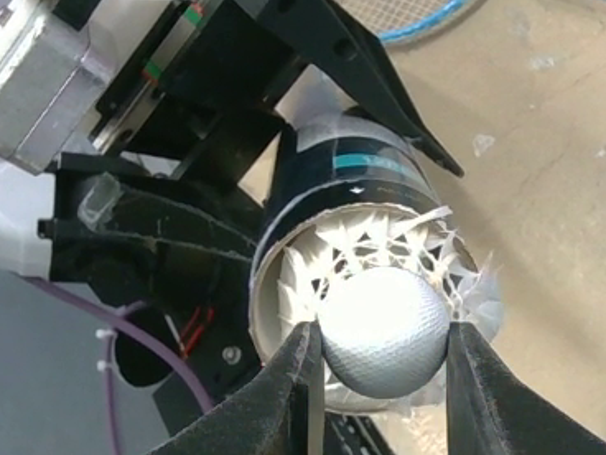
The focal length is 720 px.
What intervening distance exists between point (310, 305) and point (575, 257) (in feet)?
0.923

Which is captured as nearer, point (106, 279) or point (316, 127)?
point (316, 127)

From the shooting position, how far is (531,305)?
424 millimetres

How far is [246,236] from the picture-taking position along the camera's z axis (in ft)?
0.984

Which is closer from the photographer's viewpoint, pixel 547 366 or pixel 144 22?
pixel 144 22

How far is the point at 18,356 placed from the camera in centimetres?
69.9

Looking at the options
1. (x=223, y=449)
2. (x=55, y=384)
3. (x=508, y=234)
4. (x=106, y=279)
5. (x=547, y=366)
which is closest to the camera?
(x=223, y=449)

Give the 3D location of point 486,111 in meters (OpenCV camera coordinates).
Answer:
(0.130, -0.082, 0.497)

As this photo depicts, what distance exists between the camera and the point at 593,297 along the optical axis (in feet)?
1.318

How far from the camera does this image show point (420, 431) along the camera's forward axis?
43.8cm

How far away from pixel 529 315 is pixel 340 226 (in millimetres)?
269

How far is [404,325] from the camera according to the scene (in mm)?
133

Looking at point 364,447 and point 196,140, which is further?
point 364,447

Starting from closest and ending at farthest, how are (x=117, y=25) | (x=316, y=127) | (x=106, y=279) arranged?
(x=117, y=25) → (x=316, y=127) → (x=106, y=279)

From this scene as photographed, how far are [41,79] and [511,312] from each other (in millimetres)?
315

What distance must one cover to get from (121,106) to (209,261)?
30.5 centimetres

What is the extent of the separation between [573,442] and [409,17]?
530 millimetres

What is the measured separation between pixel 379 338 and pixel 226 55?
16.2 cm

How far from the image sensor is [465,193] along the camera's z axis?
0.483 m

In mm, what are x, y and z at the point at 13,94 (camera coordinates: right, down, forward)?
(-76, -35, 203)

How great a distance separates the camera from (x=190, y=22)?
0.250 meters

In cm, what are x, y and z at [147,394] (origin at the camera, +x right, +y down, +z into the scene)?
(-12.1, 13.3, 58.1)

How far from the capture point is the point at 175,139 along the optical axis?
0.301m
